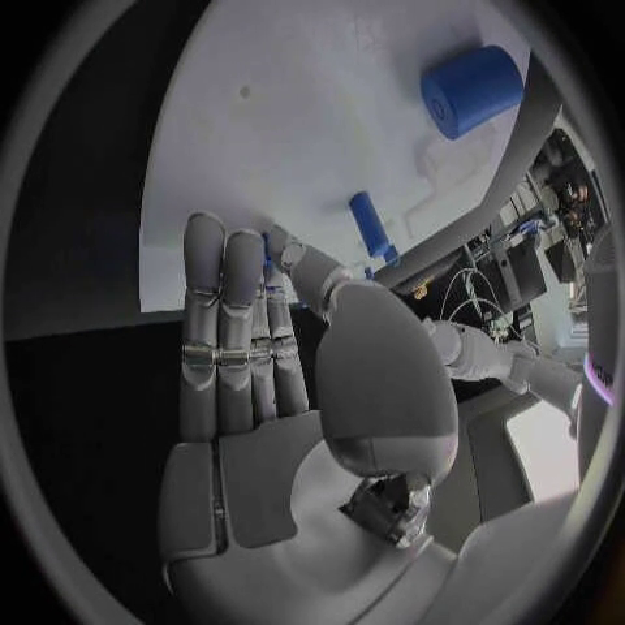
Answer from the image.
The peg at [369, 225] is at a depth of 0.110 meters.
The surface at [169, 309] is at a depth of 0.162 meters.
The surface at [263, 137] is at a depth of 0.066 meters.
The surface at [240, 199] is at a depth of 0.093 meters.
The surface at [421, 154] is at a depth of 0.100 meters.
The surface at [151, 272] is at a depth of 0.102 meters.
